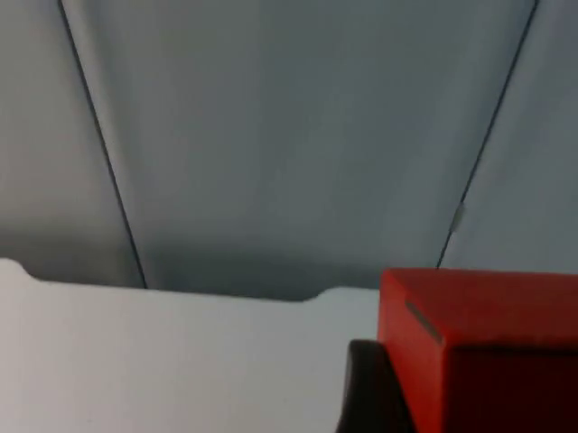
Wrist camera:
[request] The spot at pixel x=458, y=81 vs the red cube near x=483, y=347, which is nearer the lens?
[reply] the red cube near x=483, y=347
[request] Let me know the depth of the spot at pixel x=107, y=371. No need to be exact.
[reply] around 62 centimetres
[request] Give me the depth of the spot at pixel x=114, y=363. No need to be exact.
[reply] around 63 centimetres
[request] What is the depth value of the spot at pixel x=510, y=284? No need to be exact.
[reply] around 11 centimetres
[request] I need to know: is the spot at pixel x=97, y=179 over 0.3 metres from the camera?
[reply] yep
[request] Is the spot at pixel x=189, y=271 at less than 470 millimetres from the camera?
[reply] nope
